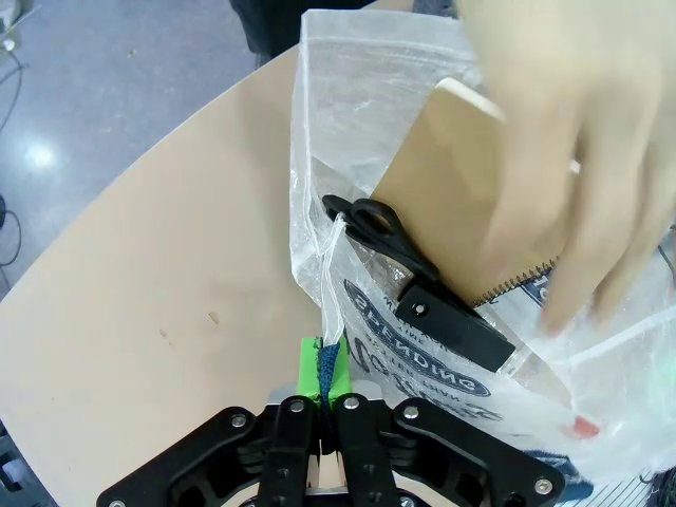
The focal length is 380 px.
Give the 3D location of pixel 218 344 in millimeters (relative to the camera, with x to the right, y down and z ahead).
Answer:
(-126, 73, 359)

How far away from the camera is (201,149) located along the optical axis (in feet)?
1.200

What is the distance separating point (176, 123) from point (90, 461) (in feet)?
4.307

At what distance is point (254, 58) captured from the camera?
133.5 cm

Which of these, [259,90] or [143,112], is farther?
[143,112]

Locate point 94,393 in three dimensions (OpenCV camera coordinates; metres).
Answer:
(-0.284, 0.138, 0.352)

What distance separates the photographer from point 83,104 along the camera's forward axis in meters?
1.310

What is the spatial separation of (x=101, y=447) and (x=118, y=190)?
11.67 inches

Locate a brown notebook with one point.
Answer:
(453,189)

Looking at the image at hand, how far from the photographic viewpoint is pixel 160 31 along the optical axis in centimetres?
132.8

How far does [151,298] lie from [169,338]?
0.046 meters

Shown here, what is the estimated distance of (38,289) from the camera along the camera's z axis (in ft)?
1.159

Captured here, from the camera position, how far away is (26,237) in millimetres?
1293

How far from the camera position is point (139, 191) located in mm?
362

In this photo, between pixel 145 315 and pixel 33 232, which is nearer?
pixel 145 315

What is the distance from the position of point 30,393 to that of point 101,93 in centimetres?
150.6

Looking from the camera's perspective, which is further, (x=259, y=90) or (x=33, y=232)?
(x=33, y=232)

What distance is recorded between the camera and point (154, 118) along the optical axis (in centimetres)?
131.8
